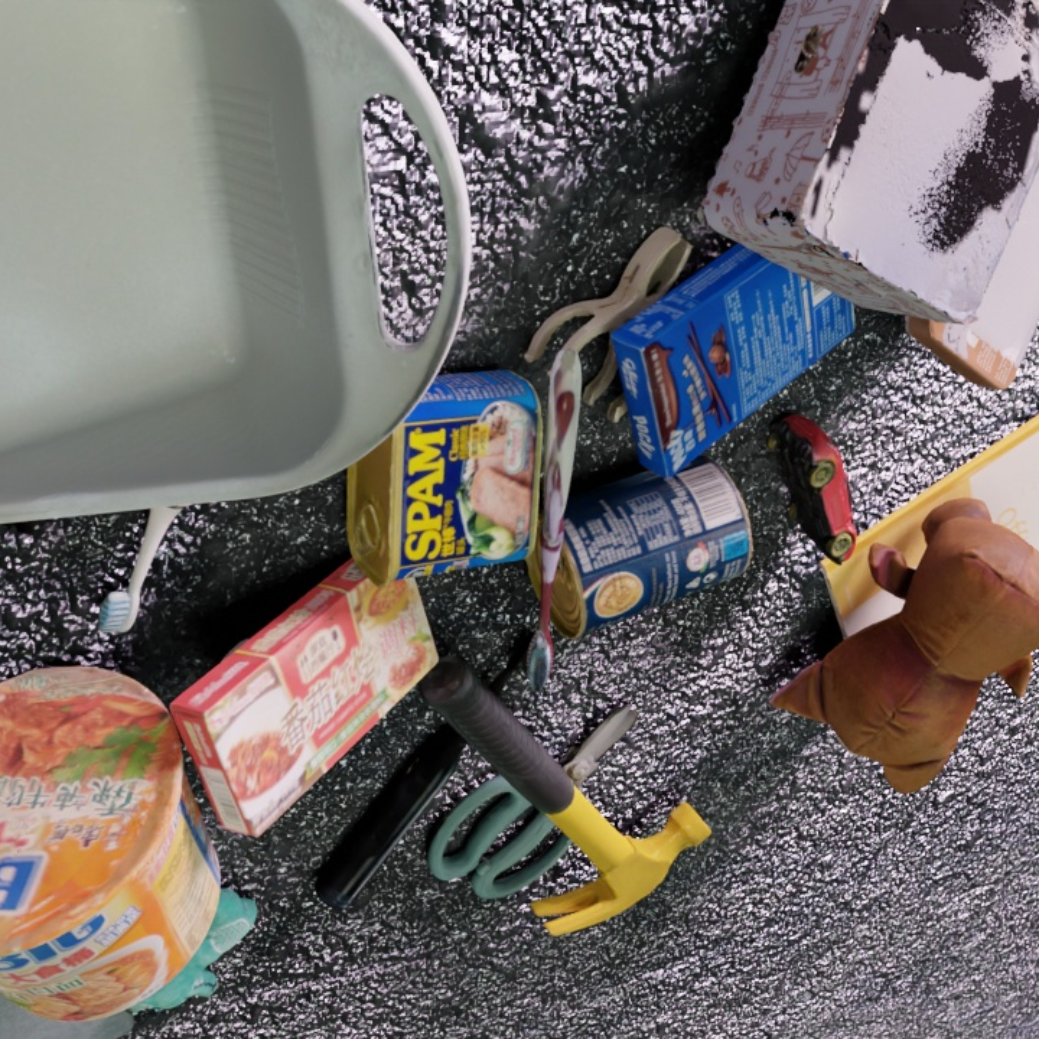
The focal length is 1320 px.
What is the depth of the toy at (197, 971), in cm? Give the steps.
Edge pixels: (231, 889), (136, 1013)
Real size across the view ≈ 9.3 cm
Apparent size = √((231 − 136)² + (1013 − 889)²) = 156 px
Depth = focal length × real size / apparent size = 1320 × 9.3 / 156 = 78.7 cm
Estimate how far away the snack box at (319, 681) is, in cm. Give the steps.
Edge pixels: (202, 782), (416, 585)
Real size across the view ≈ 14.6 cm
Apparent size = √((416 − 202)² + (782 − 585)²) = 291 px
Depth = focal length × real size / apparent size = 1320 × 14.6 / 291 = 66.2 cm
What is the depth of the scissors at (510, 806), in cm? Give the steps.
Edge pixels: (430, 874), (636, 716)
Real size across the view ≈ 16.8 cm
Apparent size = √((636 − 430)² + (874 − 716)²) = 260 px
Depth = focal length × real size / apparent size = 1320 × 16.8 / 260 = 85.3 cm
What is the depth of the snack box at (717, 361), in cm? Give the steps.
Edge pixels: (639, 461), (847, 300)
Real size across the view ≈ 13.9 cm
Apparent size = √((847 − 639)² + (461 − 300)²) = 263 px
Depth = focal length × real size / apparent size = 1320 × 13.9 / 263 = 69.8 cm
